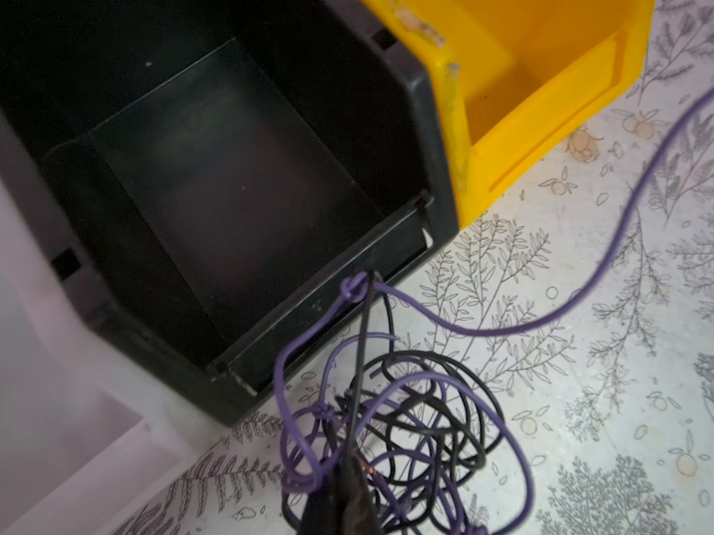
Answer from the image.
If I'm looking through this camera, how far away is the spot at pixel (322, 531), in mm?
66

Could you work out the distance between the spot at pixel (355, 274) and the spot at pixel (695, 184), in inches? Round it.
8

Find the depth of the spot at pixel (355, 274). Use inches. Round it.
5

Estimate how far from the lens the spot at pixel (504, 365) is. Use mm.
160

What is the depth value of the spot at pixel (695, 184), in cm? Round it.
19

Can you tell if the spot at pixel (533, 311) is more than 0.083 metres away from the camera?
yes

